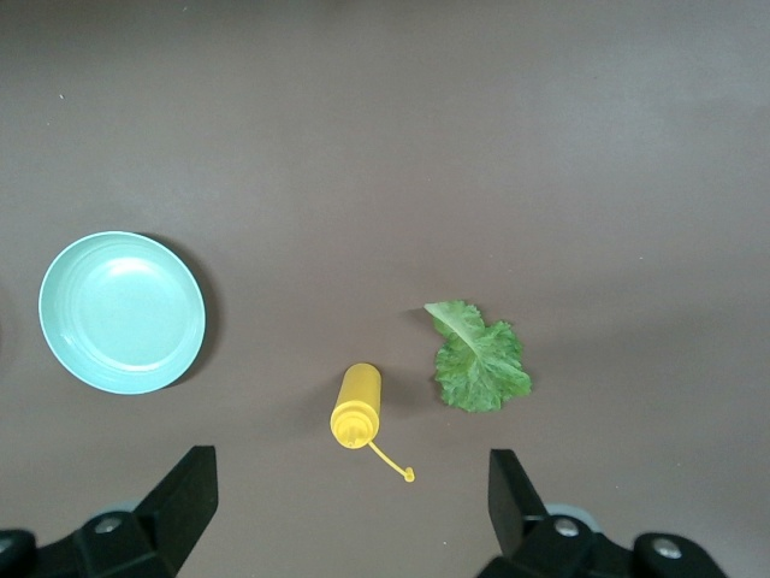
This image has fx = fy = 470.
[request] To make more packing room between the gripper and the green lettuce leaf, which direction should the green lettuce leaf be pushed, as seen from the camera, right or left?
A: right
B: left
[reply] A
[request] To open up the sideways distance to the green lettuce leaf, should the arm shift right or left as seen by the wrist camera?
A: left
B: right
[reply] A
